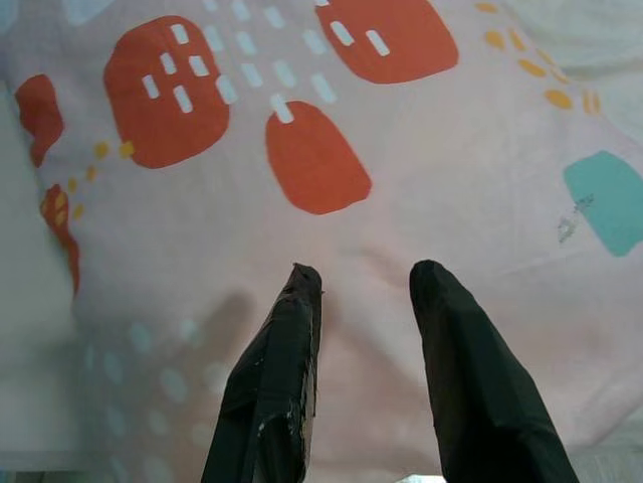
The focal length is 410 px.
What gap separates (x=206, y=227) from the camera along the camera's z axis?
0.17m

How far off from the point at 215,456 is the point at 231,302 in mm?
103

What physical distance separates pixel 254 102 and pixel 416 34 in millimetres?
82

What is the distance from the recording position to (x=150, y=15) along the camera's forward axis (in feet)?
0.66

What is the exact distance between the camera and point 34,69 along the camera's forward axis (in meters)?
0.23

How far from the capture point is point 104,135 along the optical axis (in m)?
0.19

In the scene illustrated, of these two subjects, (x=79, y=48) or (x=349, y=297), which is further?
(x=79, y=48)

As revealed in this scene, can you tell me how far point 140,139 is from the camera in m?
0.18

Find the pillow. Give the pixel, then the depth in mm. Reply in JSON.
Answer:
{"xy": [333, 162], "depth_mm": 168}

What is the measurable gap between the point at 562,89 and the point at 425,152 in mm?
87

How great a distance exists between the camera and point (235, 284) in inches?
6.32

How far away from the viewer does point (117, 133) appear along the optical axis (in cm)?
19.1

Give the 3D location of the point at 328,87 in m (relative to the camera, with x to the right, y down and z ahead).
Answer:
(0.002, -0.066, 0.178)

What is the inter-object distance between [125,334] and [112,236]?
4.3 cm

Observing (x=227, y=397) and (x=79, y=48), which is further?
(x=79, y=48)

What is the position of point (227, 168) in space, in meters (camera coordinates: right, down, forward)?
(-0.040, -0.029, 0.170)

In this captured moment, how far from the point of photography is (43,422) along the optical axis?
24.1cm

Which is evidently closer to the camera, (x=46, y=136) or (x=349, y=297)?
(x=349, y=297)
